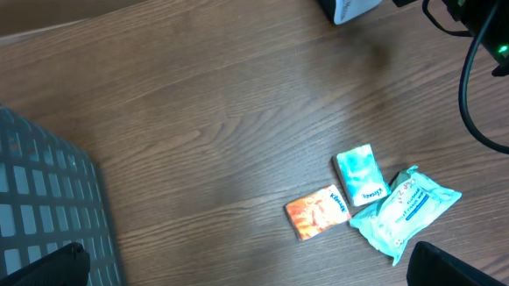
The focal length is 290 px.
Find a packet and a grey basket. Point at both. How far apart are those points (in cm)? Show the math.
Packet: pixel (392, 219), depth ≈ 36.8 cm
Grey basket: pixel (32, 201), depth ≈ 25.4 cm
Offset across the image ≈ 38.8 cm
Depth offset = 36.8 - 25.4 = 11.4 cm
Total distance = √(offset across the image² + depth offset²) = √(38.8² + 11.4²) = 40.4 cm
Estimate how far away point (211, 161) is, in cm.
43.2
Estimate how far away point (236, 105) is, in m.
0.444
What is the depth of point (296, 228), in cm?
38.1
